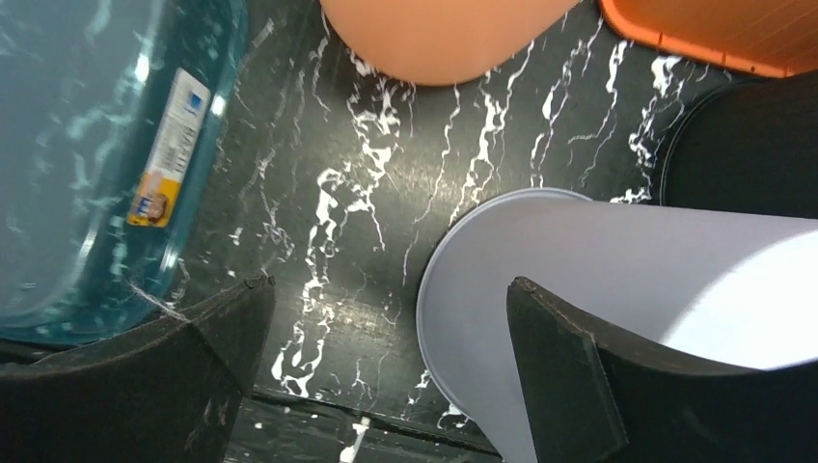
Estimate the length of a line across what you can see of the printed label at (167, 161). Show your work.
Actual size ≈ 12.4 cm
Endpoints: (146, 226), (195, 79)
Apparent size = √((195 - 146)² + (226 - 79)²) = 155 px
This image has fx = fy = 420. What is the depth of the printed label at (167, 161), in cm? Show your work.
Depth = focal length · actual size / apparent size = 420 · 12.4 / 155 = 33.6 cm
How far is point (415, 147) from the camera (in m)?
0.398
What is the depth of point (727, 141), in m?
0.375
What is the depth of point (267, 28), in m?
0.374
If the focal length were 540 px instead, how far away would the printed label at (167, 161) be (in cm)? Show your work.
Depth = focal length · actual size / apparent size = 540 · 12.4 / 155 = 43.2 cm
